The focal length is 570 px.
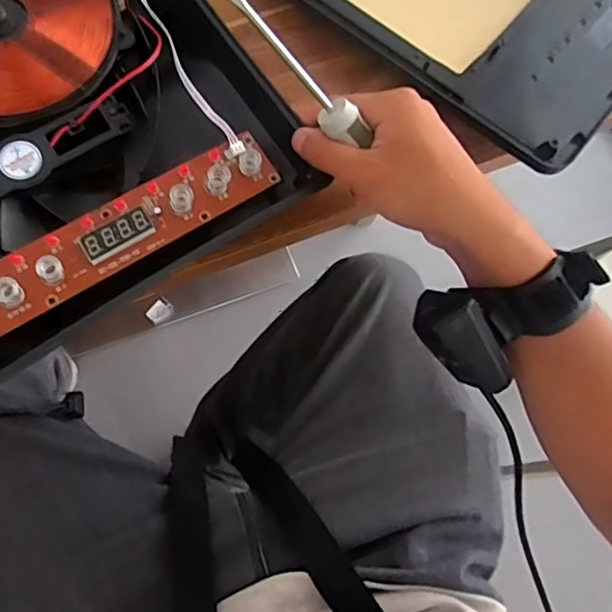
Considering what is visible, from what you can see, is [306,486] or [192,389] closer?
[306,486]

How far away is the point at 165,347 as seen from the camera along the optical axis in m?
1.076

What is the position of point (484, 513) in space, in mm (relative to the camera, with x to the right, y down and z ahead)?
(143, 169, 536)

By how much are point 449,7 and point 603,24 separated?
0.121m

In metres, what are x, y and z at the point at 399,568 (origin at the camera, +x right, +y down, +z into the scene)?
(0.066, 0.201, 0.493)

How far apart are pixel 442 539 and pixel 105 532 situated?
0.911ft

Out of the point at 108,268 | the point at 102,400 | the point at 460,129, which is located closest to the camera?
the point at 108,268

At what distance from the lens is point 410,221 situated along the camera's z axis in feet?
1.094

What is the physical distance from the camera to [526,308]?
348mm

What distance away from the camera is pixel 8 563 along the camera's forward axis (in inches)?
17.89

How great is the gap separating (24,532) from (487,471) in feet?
1.318

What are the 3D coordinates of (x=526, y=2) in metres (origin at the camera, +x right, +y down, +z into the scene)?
(0.166, -0.236, 0.443)

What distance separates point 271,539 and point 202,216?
29.0 cm

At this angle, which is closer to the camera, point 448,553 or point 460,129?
point 460,129

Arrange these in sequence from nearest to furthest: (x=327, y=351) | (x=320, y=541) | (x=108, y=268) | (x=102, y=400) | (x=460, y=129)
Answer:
(x=108, y=268) < (x=460, y=129) < (x=320, y=541) < (x=327, y=351) < (x=102, y=400)

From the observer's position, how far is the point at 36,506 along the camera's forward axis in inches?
18.41

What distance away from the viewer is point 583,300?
34.7cm

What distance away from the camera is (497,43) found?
1.421ft

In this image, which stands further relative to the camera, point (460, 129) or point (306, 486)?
point (306, 486)

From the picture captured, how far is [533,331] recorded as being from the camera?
35.5 centimetres

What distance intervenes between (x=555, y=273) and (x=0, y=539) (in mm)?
454

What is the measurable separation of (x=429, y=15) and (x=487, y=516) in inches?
16.29

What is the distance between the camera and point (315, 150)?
34.0 cm
